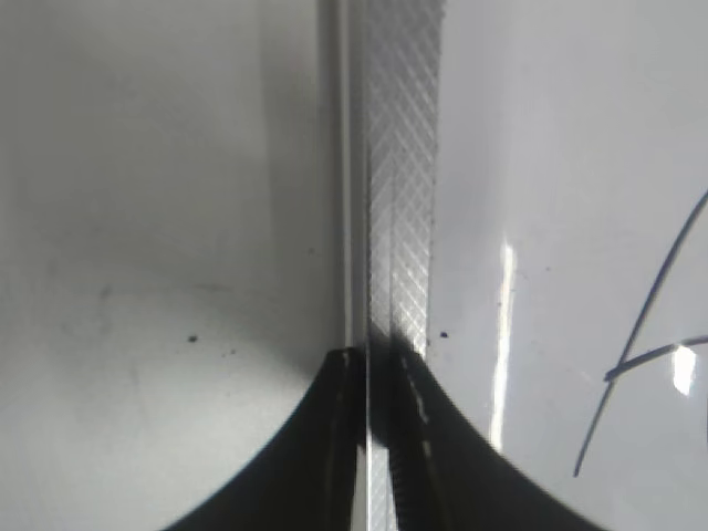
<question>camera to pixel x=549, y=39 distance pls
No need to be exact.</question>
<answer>11 centimetres</answer>
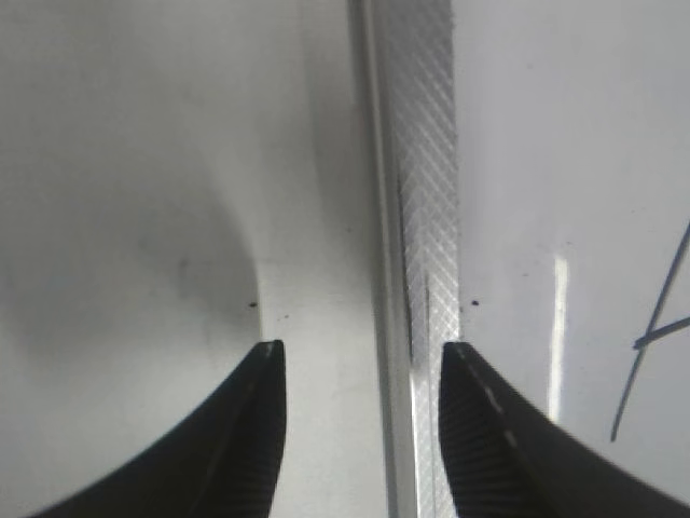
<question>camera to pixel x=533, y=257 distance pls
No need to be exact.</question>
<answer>13 centimetres</answer>
